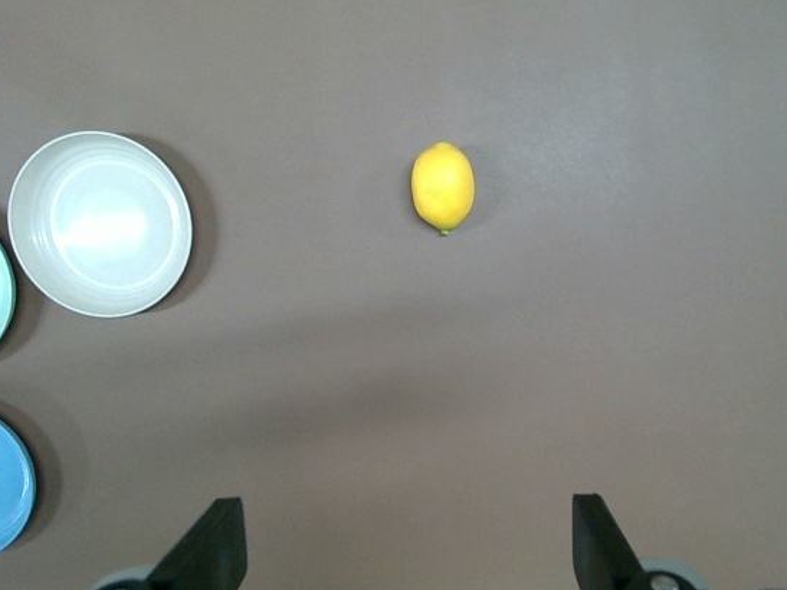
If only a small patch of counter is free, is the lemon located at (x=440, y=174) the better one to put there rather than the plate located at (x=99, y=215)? yes
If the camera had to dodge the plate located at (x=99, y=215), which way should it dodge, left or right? right
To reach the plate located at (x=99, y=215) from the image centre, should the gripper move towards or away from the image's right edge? away from
